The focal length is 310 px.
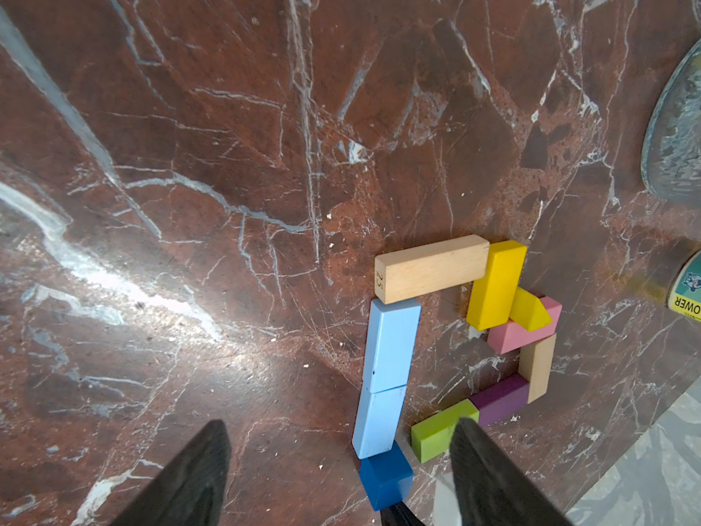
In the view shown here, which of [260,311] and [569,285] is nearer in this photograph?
[260,311]

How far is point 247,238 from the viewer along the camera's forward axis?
6.01 inches

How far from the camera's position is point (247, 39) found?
0.400ft

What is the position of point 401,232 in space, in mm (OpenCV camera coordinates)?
(31, -17, 189)

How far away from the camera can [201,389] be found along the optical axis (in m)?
0.175

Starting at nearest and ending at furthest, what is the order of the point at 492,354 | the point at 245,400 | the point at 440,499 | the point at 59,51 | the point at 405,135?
the point at 59,51
the point at 405,135
the point at 245,400
the point at 492,354
the point at 440,499

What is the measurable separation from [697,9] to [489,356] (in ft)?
0.893

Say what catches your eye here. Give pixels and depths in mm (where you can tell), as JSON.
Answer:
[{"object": "tan block", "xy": [432, 269], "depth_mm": 192}, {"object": "purple block", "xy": [500, 399], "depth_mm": 289}, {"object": "small yellow wedge", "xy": [527, 310], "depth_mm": 231}, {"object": "yellow block", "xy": [497, 283], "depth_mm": 222}, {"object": "pink block", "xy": [518, 336]}]

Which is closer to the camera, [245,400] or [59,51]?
[59,51]

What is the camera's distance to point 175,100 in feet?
0.394

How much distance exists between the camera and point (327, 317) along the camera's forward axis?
191 mm

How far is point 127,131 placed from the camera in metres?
0.118

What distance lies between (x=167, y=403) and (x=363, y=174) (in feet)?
0.522

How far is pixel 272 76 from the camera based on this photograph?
0.130 m

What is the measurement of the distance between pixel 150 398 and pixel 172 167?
11.6 cm

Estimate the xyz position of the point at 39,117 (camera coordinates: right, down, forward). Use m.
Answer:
(-0.110, -0.048, 0.106)

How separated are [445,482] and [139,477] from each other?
0.961 feet

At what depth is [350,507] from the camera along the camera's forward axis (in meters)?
0.286
